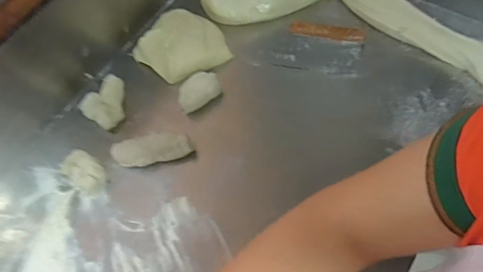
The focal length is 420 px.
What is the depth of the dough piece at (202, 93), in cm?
77.8
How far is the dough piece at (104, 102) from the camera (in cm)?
77.2
